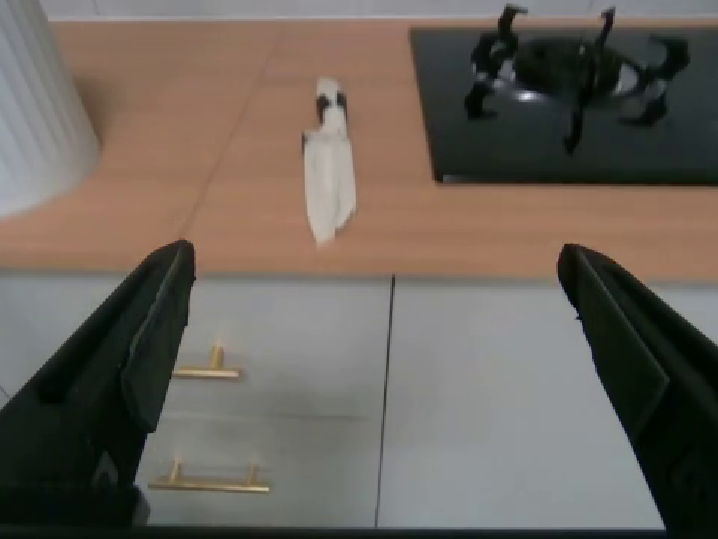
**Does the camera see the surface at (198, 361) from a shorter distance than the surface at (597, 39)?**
Yes.

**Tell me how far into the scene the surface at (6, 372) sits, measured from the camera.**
It's 0.466 metres away.

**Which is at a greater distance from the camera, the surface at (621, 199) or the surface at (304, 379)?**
The surface at (304, 379) is more distant.

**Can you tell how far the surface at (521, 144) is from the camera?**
Depth: 0.466 metres.

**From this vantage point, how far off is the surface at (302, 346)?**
0.439 metres or so.

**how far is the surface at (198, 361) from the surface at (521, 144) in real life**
About 0.364 metres, straight-line.

